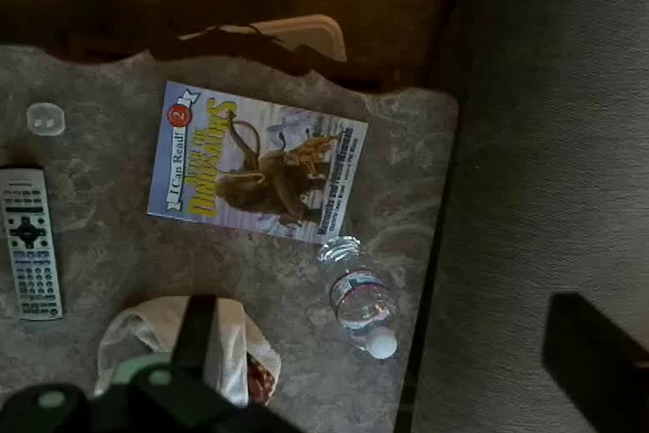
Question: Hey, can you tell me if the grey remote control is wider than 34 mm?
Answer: Yes

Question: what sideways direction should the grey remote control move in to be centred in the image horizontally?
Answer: Right

